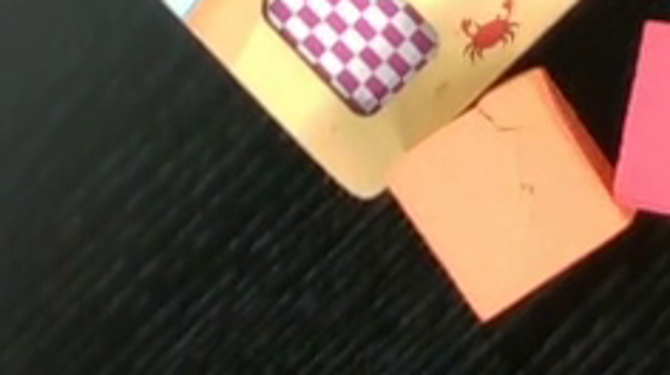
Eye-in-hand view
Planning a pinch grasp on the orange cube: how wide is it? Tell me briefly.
Best guess: 36mm.

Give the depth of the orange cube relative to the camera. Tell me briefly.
Approximately 327mm.

